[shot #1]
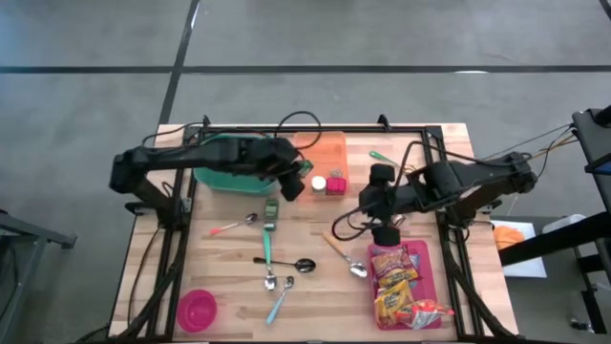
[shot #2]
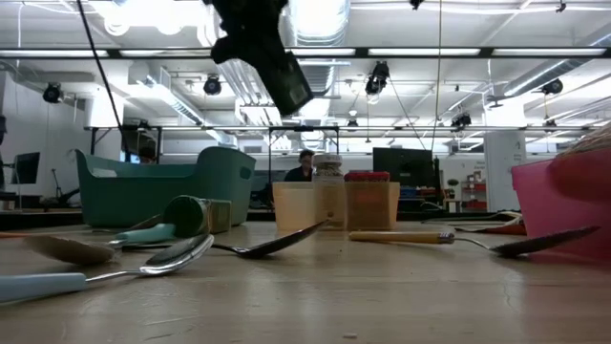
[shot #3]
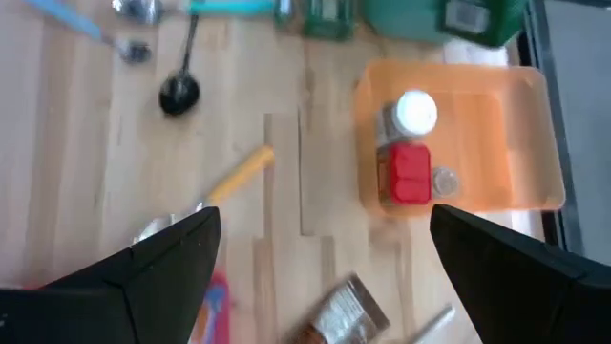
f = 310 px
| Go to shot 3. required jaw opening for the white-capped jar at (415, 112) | 4.0 centimeters |
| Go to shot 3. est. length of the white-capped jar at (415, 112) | 6.3 centimeters |
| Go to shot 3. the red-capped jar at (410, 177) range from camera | 32.8 centimeters |
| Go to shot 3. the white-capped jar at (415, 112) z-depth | 31.3 centimeters |
